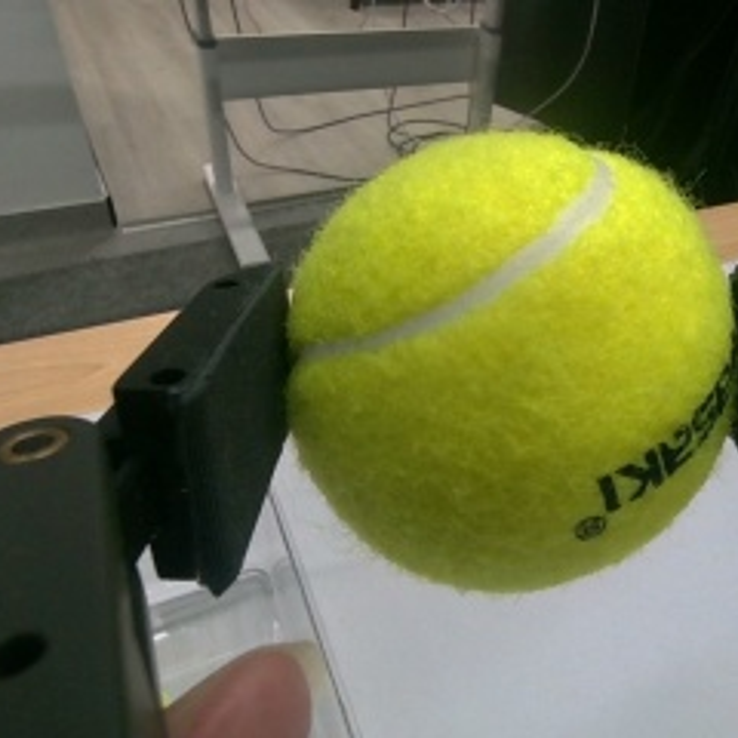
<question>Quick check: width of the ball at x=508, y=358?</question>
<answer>Maybe 53 mm.</answer>
